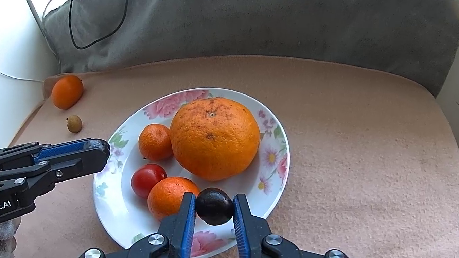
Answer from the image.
(1) Scanning the photo from top to bottom, which of the large orange at column 214, row 133 or the cherry tomato at column 148, row 175 would you reach first?
a) the cherry tomato
b) the large orange
Solution: b) the large orange
(2) Is the pixel column number of the cherry tomato at column 148, row 175 lower than that of the image's centre column?
a) yes
b) no
Solution: a) yes
(3) If this photo were flipped upside down, would the large orange at column 214, row 133 appear above the cherry tomato at column 148, row 175?
a) yes
b) no
Solution: b) no
